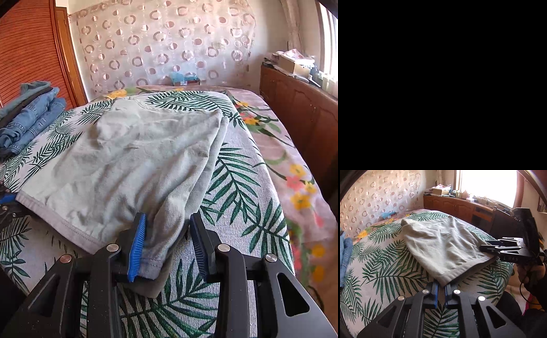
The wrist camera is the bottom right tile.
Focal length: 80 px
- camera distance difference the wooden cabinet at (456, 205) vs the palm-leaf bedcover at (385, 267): 104.4 cm.
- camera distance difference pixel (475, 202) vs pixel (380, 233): 79.7 cm.
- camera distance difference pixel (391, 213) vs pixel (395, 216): 26.0 cm.
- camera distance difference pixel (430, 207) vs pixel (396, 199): 44.6 cm.
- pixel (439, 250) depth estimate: 16.6 cm.
